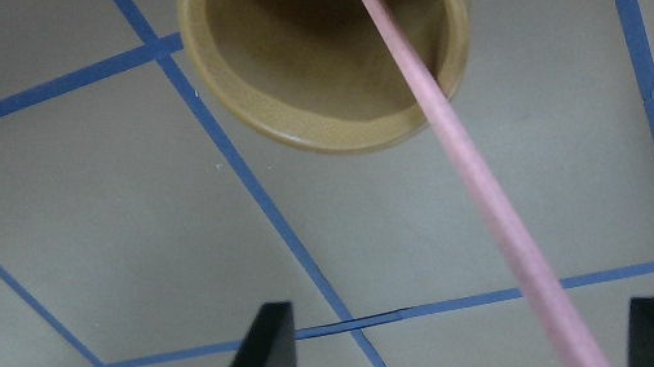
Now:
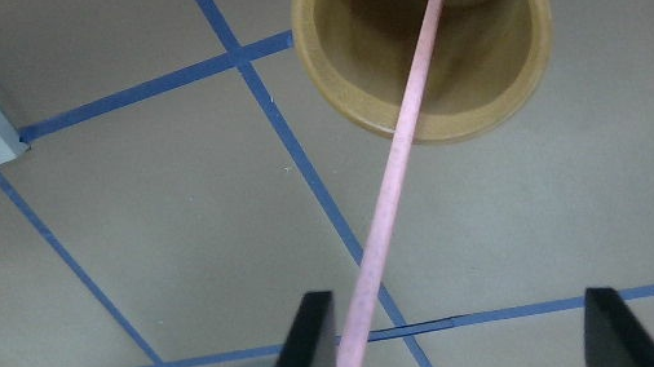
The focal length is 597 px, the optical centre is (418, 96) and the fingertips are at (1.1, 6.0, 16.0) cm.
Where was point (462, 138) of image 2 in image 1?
[379, 147]
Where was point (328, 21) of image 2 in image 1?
[226, 21]
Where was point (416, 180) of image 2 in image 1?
[355, 173]
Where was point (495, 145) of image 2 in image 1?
[436, 136]
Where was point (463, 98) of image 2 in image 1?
[381, 102]
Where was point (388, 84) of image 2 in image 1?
[302, 86]
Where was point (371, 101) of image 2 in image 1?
[279, 107]
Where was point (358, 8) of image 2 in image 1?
[269, 3]
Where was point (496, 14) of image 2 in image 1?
[425, 5]
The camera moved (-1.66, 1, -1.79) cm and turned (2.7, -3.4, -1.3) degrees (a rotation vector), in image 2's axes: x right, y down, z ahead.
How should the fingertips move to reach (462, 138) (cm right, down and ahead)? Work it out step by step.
In image 1: (379, 147)
Lens distortion: small
Corrected for the turn = (379, 147) rotated by (-2.7, 3.4, 1.3) degrees = (413, 175)
Parallax in x = 413 - 462 = -49 px
Pixels from centre = 413 - 418 = -5 px
Depth = (focal length · move right - pixels from centre · move ahead) / parallax = (597 · (-1.66) - (-5) · (-1.79)) / (-49) = (-991.02 - 8.95) / (-49) = -999.97 / (-49) = 20.4 cm
Right of the camera = (x - centre x) · depth / focal length = (462 - 418) · 20.4 / 597 = 1.5 cm
Down from the camera = (y - centre y) · depth / focal length = (138 - 96) · 20.4 / 597 = 1.4 cm
Offset = (right, down, depth) - fingertips = (1.5, 1.4, 20.4) - (1.1, 6.0, 16.0) = (0.4, -4.6, 4.4) cm
Between the fingers? no
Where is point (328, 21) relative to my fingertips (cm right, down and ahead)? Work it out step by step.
In image 1: (226, 21)
Lens distortion: small
Corrected for the turn = (226, 21) rotated by (-2.7, 3.4, 1.3) degrees = (267, 47)
Parallax in x = 267 - 328 = -61 px
Pixels from centre = 267 - 418 = -151 px
Depth = (focal length · move right - pixels from centre · move ahead) / parallax = (597 · (-1.66) - (-151) · (-1.79)) / (-61) = (-991.02 - 270.29) / (-61) = -1261.31 / (-61) = 20.7 cm
Right of the camera = (x - centre x) · depth / focal length = (328 - 418) · 20.7 / 597 = -3.1 cm
Down from the camera = (y - centre y) · depth / focal length = (21 - 96) · 20.7 / 597 = -2.6 cm
Offset = (right, down, depth) - fingertips = (-3.1, -2.6, 20.7) - (1.1, 6.0, 16.0) = (-4.2, -8.6, 4.7) cm
Between the fingers? no
